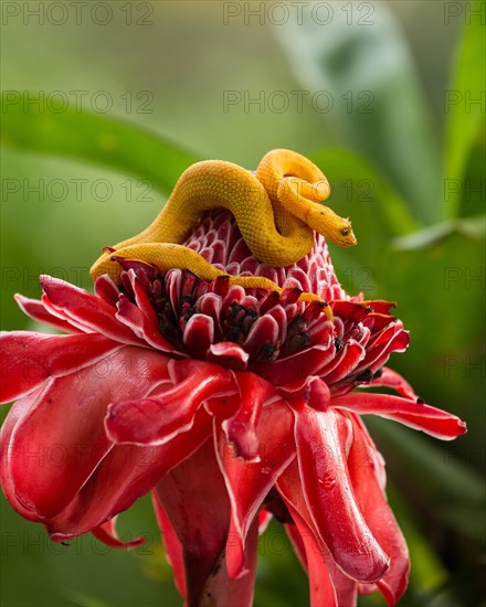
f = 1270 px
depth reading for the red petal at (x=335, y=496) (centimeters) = 37.8
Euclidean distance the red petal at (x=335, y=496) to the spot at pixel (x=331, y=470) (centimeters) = 0.8
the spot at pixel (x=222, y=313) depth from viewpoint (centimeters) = 39.7
